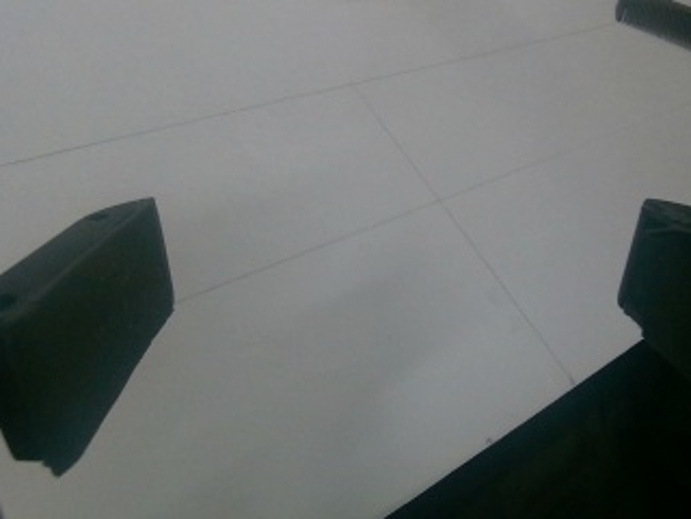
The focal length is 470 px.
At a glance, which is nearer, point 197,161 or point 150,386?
point 150,386

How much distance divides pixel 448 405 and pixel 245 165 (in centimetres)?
14.6

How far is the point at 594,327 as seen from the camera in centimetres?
21.7

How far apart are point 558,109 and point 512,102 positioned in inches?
1.27

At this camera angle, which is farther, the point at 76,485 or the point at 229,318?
the point at 229,318

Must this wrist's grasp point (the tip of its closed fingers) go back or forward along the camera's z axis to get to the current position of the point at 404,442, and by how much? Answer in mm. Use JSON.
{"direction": "forward", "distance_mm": 69}

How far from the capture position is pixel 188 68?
26.1 cm

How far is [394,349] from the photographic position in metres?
0.195

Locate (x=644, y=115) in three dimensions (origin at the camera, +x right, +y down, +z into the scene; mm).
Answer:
(205, -98, 310)

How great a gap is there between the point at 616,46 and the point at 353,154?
0.253 metres

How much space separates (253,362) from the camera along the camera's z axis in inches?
7.22

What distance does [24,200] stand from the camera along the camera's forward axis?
20.4 centimetres

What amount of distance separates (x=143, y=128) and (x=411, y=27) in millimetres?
191

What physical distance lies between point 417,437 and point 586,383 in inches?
3.28

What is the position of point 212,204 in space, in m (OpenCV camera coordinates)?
(-0.061, -0.025, 0.218)

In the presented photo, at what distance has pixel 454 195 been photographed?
9.63 inches

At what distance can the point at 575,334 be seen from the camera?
21.4 centimetres

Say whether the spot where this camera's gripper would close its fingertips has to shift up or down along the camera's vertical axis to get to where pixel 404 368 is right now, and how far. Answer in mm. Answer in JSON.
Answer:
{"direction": "down", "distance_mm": 49}

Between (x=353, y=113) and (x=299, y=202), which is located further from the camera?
(x=353, y=113)

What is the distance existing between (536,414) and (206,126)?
0.206 m

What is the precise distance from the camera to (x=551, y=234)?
242 millimetres

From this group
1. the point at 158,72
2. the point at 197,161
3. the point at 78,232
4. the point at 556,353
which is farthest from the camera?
the point at 158,72

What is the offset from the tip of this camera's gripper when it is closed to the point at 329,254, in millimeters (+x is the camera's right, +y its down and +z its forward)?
(-16, 2, 107)

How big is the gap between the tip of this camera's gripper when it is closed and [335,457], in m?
0.100

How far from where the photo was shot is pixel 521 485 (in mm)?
176

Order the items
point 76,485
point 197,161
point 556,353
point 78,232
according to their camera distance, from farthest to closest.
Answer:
point 197,161 > point 556,353 > point 76,485 > point 78,232

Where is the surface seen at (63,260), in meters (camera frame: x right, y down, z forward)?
(-0.040, 0.000, 0.068)
